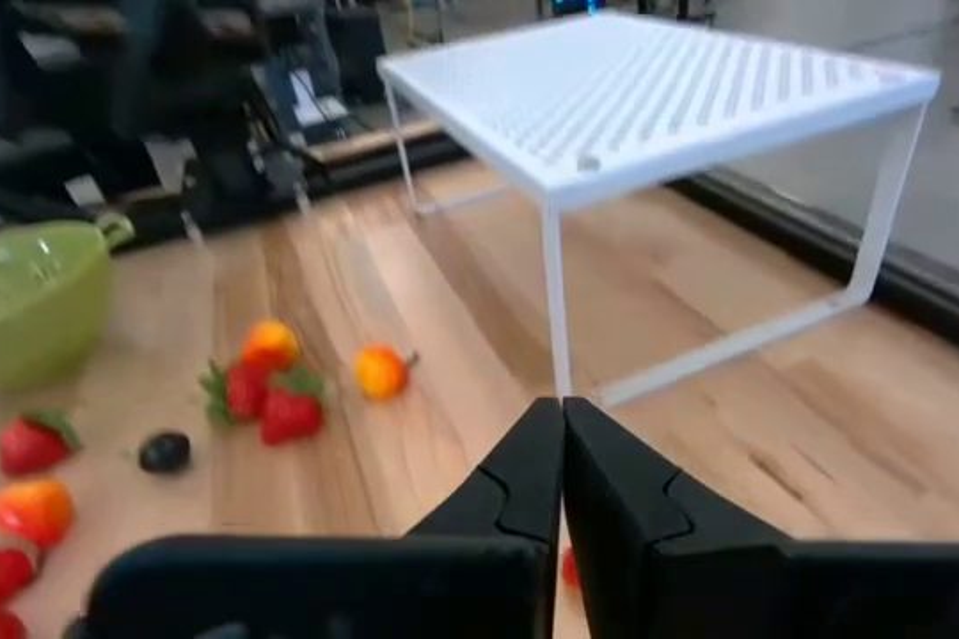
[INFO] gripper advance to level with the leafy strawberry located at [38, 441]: 18.2 cm
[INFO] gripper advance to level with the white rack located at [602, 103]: 23.7 cm
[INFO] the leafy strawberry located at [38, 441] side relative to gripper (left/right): Left
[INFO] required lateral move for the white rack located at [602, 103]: Right
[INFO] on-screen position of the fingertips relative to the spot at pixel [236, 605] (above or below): Above
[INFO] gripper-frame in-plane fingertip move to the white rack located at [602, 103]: Right by 3.9 cm, then up by 5.6 cm
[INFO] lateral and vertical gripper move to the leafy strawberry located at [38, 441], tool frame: Left by 27.8 cm, then down by 12.2 cm
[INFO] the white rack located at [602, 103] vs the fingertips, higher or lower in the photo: Higher
